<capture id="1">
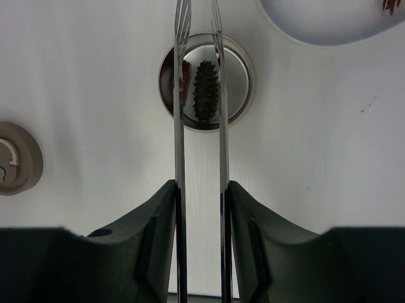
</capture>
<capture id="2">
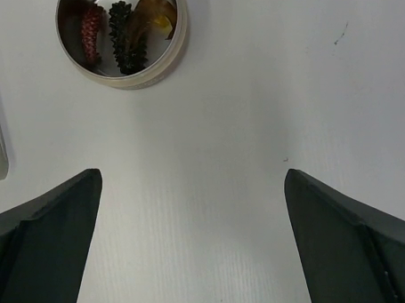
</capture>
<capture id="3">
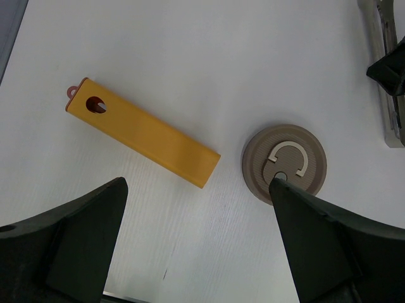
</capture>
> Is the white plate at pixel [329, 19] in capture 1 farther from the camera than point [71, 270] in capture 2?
Yes
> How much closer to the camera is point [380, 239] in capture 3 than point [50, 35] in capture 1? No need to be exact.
280 mm
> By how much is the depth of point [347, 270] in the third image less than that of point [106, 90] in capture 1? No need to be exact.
275 mm
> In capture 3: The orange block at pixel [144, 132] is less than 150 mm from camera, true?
No
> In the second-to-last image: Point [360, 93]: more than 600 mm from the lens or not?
No
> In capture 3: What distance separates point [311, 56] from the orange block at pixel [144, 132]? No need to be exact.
Around 264 mm
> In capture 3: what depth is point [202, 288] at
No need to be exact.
Around 337 mm
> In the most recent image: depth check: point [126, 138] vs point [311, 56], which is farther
Point [311, 56]
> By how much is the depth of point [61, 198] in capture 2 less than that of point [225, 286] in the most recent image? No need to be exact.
231 mm
